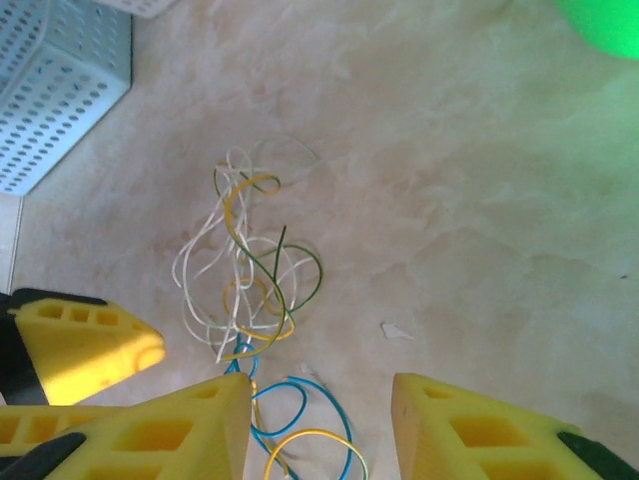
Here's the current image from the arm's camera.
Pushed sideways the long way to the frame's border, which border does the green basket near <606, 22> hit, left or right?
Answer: left
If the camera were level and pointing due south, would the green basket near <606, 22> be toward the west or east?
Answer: west
